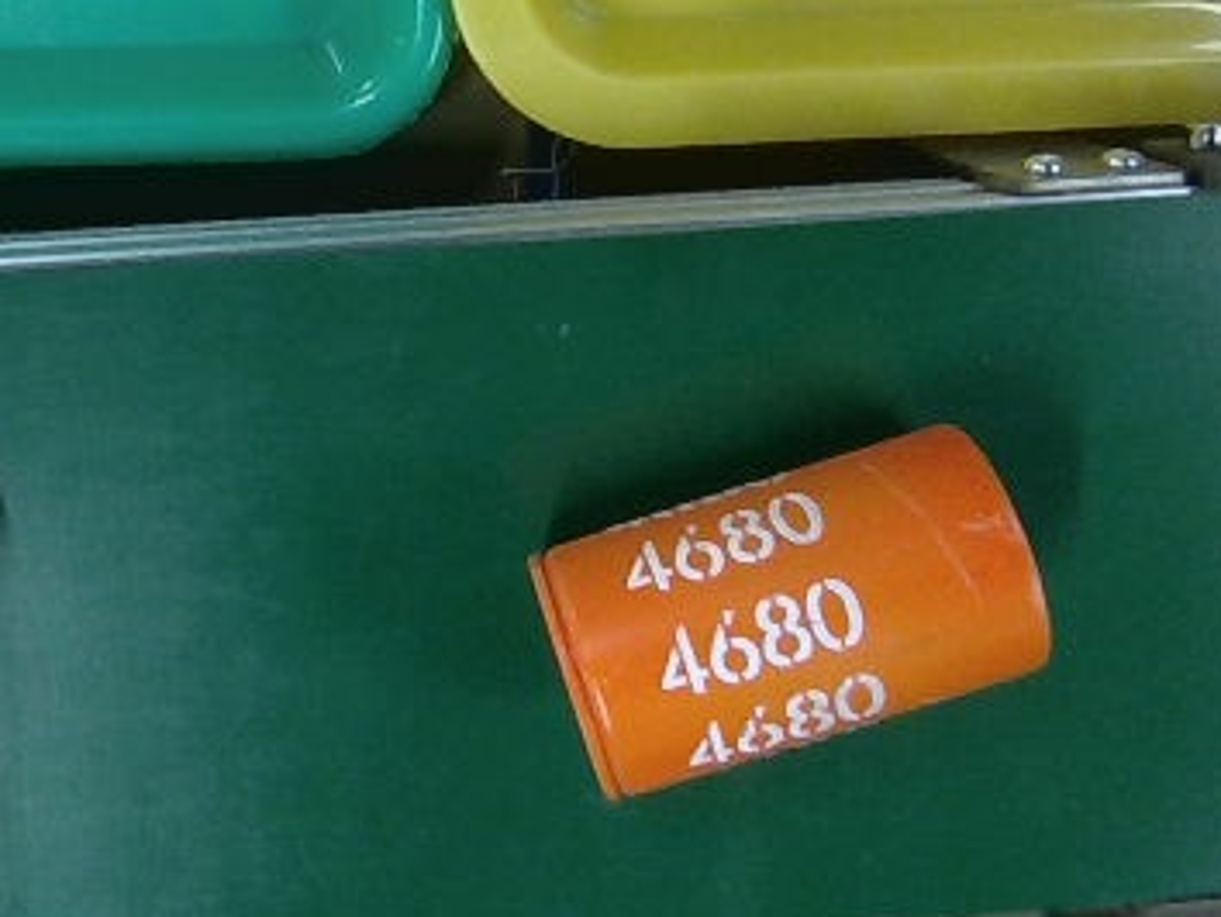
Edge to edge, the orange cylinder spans 45mm.
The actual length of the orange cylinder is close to 82mm.
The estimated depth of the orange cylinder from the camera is 270mm.
